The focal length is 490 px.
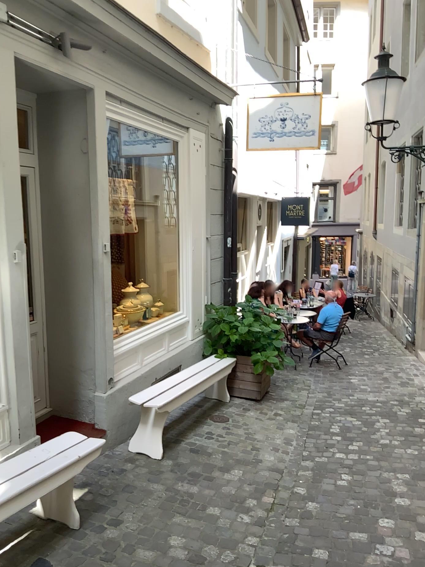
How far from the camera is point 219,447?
406cm

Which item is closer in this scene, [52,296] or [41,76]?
[41,76]

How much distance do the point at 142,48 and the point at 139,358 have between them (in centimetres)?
254

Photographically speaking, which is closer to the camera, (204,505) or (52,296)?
(204,505)

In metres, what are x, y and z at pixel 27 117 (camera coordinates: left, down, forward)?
(1.38, -1.23, 3.65)

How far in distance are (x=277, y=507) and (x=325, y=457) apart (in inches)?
38.4

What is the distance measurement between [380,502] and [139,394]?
1.87 meters

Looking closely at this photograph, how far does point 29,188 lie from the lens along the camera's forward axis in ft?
12.4

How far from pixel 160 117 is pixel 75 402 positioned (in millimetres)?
2605

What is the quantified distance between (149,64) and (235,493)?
3.49 m

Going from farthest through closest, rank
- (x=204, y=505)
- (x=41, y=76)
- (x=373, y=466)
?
(x=373, y=466) > (x=41, y=76) > (x=204, y=505)

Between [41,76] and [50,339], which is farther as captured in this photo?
[50,339]

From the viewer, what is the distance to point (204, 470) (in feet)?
11.8

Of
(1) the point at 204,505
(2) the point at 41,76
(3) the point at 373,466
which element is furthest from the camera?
(3) the point at 373,466

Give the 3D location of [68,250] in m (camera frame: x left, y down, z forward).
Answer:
(1.11, -0.25, 3.77)

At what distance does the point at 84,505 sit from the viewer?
2985mm

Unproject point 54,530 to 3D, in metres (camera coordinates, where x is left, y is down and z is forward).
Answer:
(0.87, 1.36, 2.70)

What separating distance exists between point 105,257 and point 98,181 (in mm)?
567

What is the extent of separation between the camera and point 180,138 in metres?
4.97

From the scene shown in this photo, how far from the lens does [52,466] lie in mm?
2507

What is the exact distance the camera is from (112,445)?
383cm

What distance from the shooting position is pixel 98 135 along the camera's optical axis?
141 inches

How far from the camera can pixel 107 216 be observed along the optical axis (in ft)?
14.7
